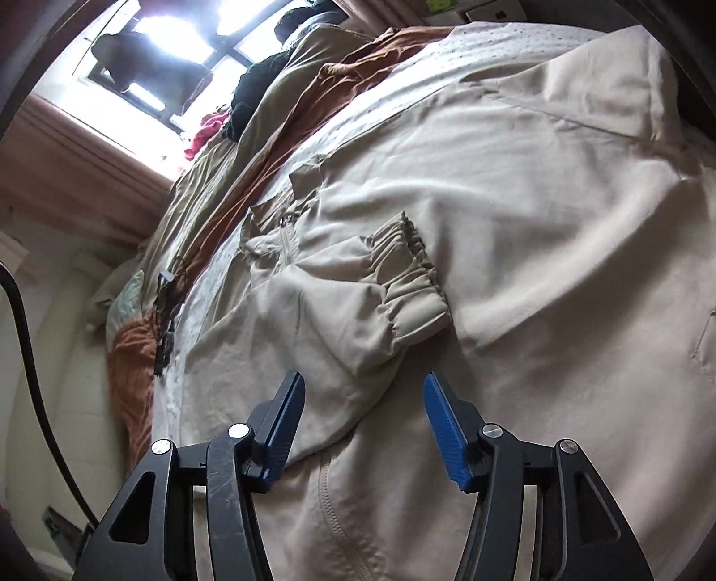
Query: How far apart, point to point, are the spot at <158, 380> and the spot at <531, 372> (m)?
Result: 0.824 meters.
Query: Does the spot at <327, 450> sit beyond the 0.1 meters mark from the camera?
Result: Yep.
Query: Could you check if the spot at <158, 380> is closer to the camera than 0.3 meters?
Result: Nope.
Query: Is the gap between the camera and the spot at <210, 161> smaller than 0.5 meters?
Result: Nope.
